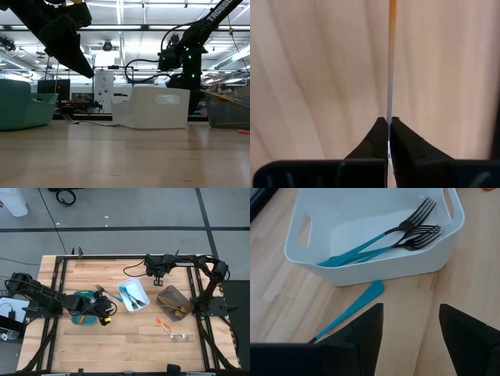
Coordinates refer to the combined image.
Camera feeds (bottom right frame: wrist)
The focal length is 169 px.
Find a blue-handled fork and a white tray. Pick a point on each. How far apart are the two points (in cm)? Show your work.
Blue-handled fork: at (353, 310), depth ≈ 22.4 cm
White tray: at (386, 274), depth ≈ 22.1 cm
Gap in the image plane ≈ 6.6 cm
Depth gap = 22.4 - 22.1 = 0.3 cm
Distance = √(gap in the image plane² + depth gap²) = √(6.6² + 0.3²) = 6.6 cm
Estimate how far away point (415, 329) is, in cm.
20.5
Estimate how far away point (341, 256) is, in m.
0.23
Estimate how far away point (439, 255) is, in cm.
19.4
